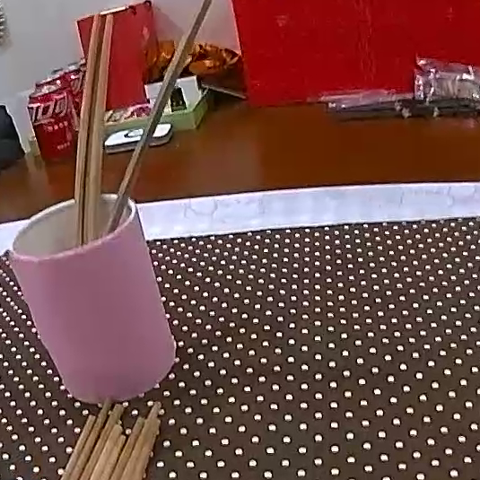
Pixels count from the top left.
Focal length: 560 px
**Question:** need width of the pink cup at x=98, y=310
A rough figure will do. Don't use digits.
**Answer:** eight centimetres

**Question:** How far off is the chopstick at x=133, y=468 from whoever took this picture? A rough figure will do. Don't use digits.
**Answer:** twenty-nine centimetres

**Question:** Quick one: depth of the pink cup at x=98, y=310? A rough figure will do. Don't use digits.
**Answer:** thirty centimetres

